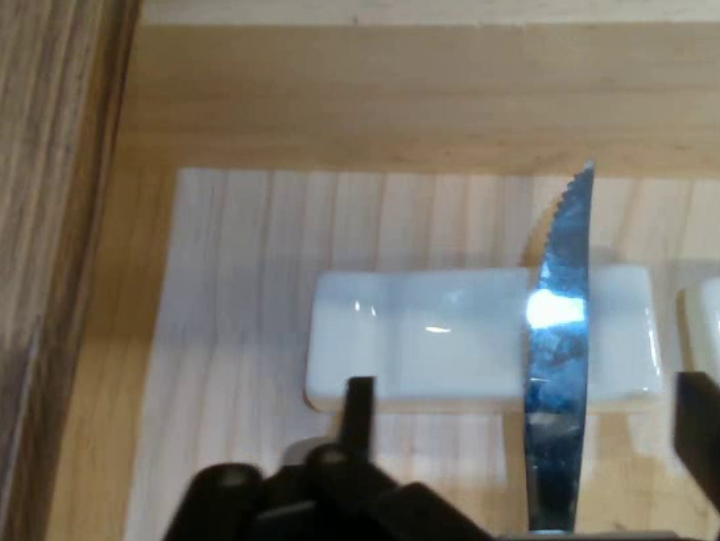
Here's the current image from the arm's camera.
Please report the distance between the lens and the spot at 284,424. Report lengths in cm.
Approx. 25.8 cm.
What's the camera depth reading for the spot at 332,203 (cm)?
Approx. 27.7 cm.
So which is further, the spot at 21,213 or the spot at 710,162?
The spot at 710,162.
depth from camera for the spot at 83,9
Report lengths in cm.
Approx. 17.8 cm.
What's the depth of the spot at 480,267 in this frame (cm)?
Approx. 26.7 cm.
